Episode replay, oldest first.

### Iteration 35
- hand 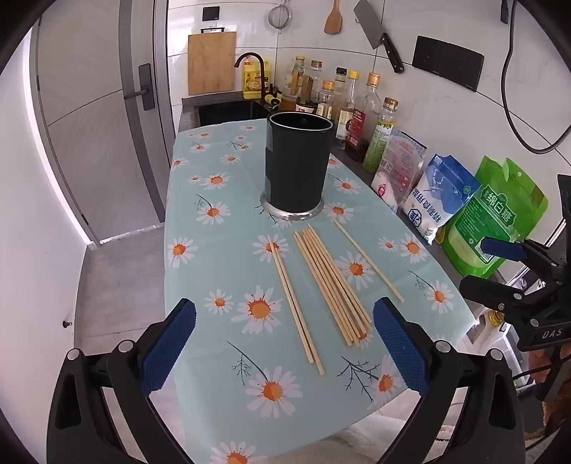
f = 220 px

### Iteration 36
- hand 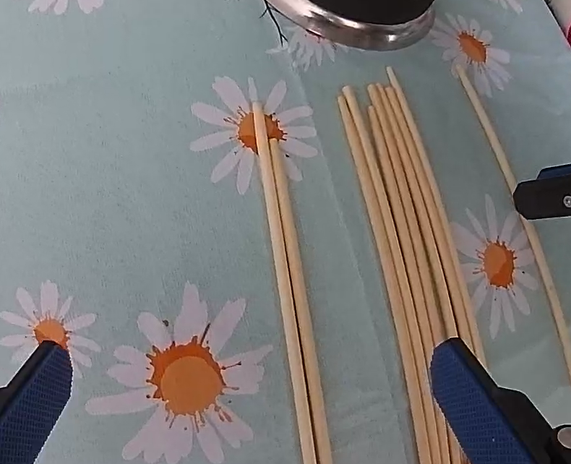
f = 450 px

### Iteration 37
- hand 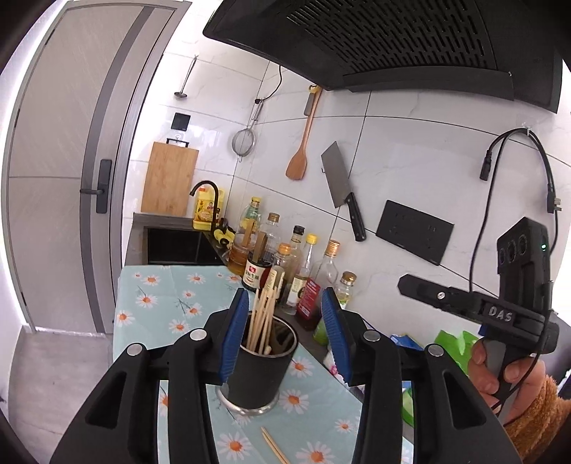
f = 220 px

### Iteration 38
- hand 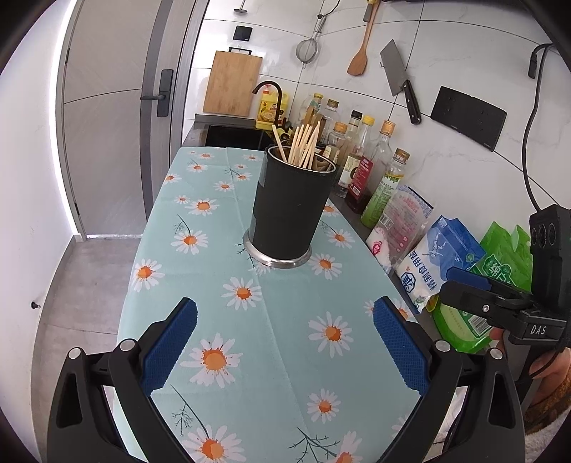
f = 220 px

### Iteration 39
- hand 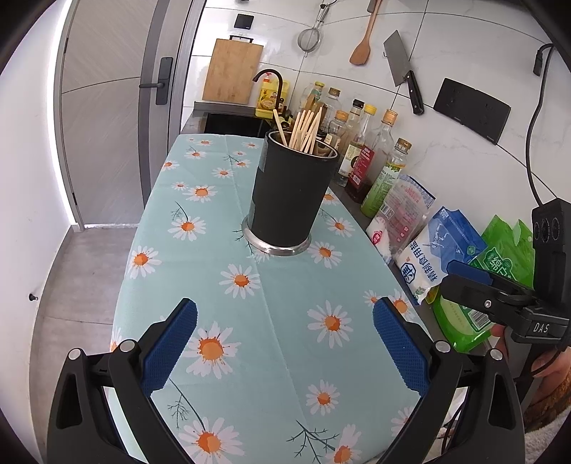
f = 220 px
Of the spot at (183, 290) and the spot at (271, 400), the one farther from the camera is the spot at (183, 290).
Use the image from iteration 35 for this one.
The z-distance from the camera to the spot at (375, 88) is 431 mm.
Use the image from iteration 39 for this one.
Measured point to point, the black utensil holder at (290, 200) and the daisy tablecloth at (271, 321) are 154 mm apart.
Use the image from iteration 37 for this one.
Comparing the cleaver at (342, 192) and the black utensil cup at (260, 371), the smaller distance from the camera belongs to the black utensil cup.
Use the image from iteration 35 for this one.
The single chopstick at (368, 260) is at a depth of 334 mm.
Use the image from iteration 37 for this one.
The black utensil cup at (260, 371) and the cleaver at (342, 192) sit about 466 mm from each other.
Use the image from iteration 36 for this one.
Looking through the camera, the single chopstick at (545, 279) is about 211 mm away.
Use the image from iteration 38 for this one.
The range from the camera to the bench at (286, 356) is 232 mm.
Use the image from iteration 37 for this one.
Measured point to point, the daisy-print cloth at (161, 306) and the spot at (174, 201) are 714 mm apart.
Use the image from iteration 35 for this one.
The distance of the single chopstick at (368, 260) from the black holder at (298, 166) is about 182 mm.
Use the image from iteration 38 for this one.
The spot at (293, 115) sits 1082 mm from the camera.
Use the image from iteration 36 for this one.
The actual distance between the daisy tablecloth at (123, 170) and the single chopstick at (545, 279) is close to 215 mm.
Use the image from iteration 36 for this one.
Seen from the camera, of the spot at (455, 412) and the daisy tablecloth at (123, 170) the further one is the daisy tablecloth at (123, 170).
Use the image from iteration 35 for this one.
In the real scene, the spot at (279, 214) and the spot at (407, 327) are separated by 320 mm, point to point.
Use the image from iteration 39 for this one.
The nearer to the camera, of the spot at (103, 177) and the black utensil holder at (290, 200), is the black utensil holder at (290, 200).
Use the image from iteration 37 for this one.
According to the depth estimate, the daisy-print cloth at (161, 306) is 481 mm from the camera.
